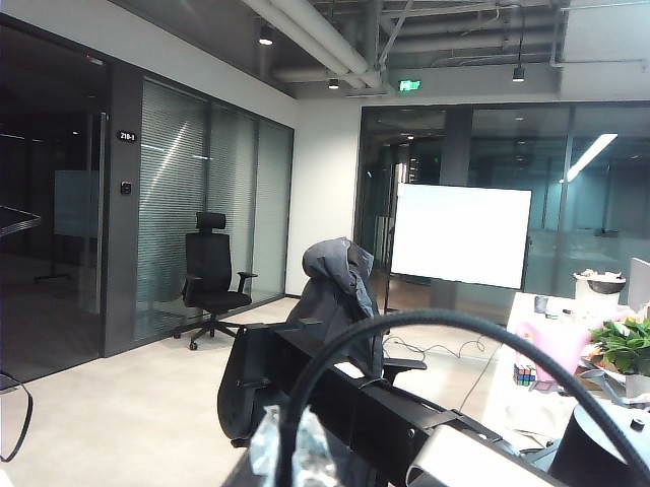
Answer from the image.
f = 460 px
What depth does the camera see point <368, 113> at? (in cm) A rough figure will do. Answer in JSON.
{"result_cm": 489}
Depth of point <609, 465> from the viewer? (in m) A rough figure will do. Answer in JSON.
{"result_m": 0.20}
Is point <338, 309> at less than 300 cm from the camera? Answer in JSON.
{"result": true}
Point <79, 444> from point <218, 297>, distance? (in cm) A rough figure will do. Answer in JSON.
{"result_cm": 141}
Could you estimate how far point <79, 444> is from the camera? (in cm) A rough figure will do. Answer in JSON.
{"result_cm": 203}
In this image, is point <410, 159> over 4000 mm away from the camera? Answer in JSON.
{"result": true}
